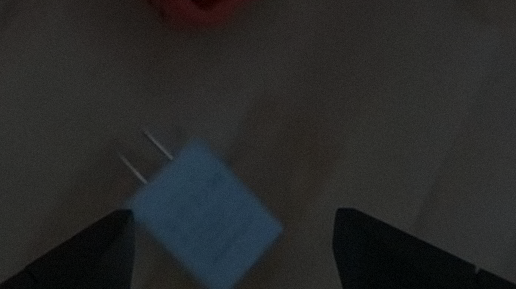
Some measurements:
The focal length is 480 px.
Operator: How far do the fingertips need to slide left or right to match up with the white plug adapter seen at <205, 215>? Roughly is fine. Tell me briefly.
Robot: 6 mm to the left, roughly.
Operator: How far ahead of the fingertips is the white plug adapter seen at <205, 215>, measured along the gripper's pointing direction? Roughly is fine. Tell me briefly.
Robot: About 56 mm, forward only.
